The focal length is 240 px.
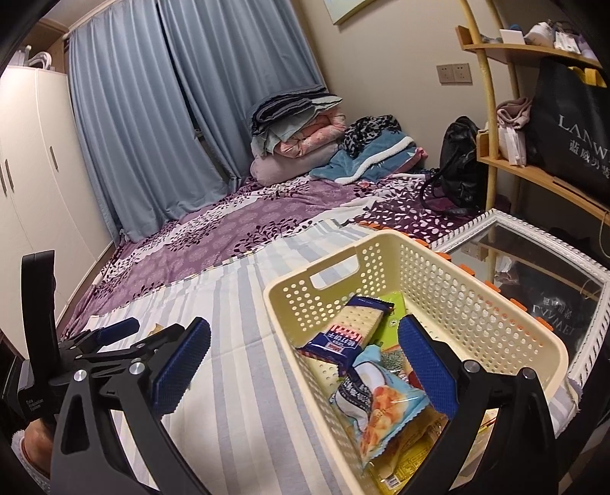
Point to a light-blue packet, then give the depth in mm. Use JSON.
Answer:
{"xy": [385, 411], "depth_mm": 127}

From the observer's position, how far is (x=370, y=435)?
127 mm

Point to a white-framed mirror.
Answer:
[534,267]

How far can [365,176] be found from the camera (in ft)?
3.48

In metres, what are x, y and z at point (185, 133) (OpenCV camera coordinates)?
(-0.764, -0.760, 1.238)

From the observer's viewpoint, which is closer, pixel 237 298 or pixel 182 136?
pixel 237 298

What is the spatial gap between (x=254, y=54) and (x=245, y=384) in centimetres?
189.7

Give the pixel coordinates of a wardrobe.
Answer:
(34, 183)

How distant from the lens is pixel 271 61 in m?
1.29

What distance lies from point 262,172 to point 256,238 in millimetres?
652

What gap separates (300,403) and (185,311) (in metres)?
0.37

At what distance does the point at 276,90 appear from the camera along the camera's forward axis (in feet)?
4.69

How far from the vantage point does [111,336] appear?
0.570 feet

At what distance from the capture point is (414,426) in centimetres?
14.2

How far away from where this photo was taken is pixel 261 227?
0.95 m

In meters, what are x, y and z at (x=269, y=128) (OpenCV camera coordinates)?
(-0.194, -0.690, 1.179)

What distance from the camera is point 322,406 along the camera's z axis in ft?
0.52

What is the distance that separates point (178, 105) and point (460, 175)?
5.120 feet

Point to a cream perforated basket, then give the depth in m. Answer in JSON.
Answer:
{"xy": [477, 305], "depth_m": 0.187}

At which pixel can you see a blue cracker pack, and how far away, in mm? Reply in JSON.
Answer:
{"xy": [351, 331], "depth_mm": 228}

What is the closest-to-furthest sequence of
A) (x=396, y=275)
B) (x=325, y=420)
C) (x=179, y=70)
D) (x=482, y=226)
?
(x=325, y=420) → (x=396, y=275) → (x=482, y=226) → (x=179, y=70)

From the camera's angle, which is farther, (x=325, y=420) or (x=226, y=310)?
(x=226, y=310)
